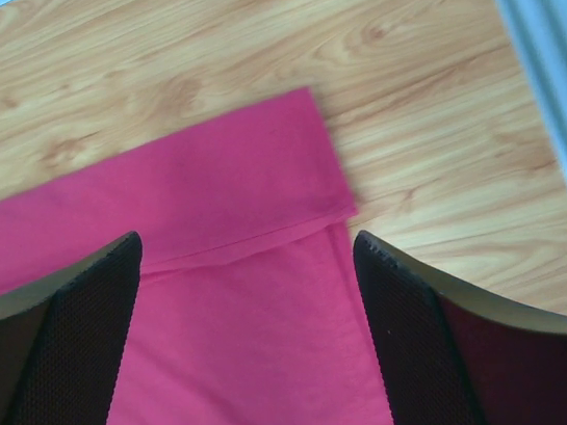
[request] Estimate how much forward motion is left before the fingertips draw even with the pink cloth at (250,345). Report lengths in centimetres. Number only.
[reply] 2.7
